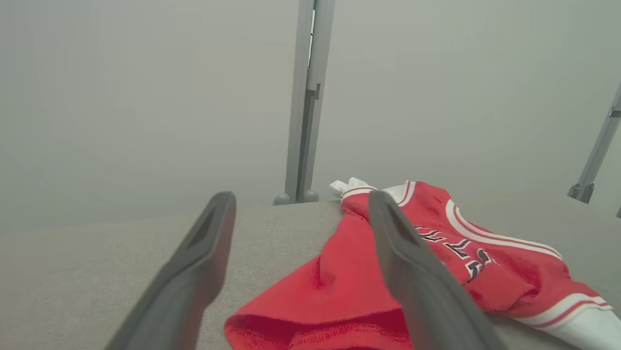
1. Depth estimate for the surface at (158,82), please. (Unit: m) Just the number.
0.628
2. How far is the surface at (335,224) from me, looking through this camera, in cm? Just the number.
43.9
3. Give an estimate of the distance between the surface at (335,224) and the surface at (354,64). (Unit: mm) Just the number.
437
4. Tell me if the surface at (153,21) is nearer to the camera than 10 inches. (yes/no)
No
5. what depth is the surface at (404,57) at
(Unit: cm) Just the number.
77.1
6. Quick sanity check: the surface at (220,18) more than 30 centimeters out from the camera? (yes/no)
Yes
